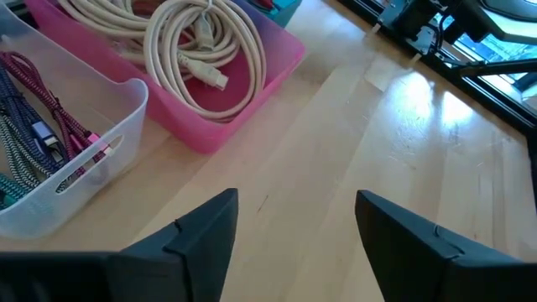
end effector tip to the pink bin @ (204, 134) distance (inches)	6.4
